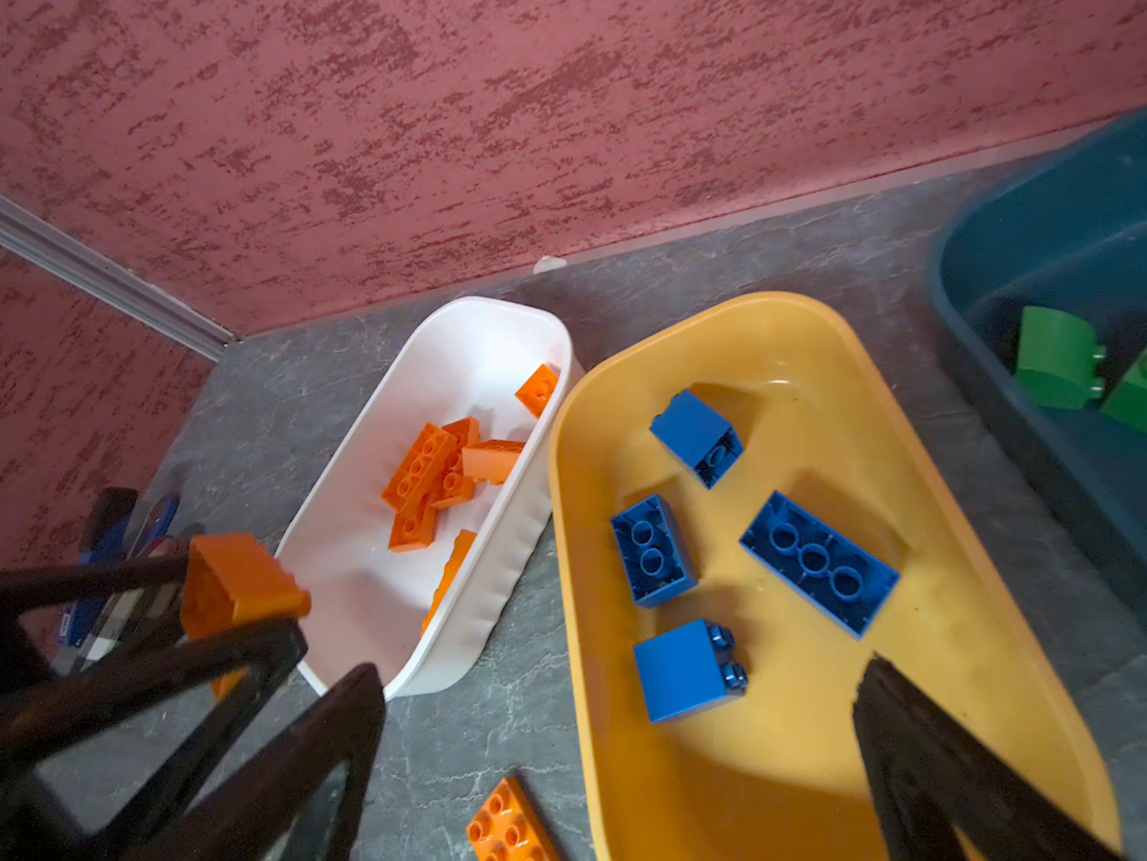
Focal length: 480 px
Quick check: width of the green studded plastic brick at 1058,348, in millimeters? 35 mm
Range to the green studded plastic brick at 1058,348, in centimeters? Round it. 21 cm
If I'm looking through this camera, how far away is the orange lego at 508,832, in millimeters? 243 mm
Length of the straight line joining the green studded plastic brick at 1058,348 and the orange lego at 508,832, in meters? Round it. 0.34 m
